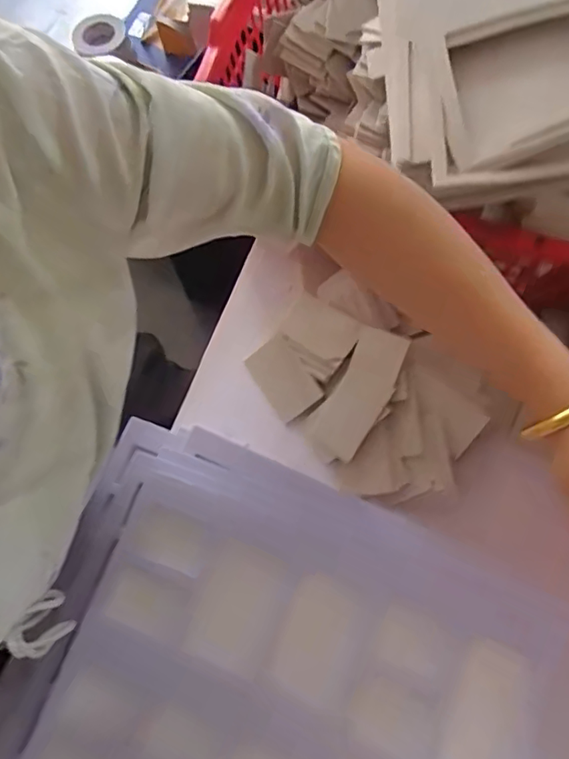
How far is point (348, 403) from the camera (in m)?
0.547
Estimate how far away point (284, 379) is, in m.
0.584
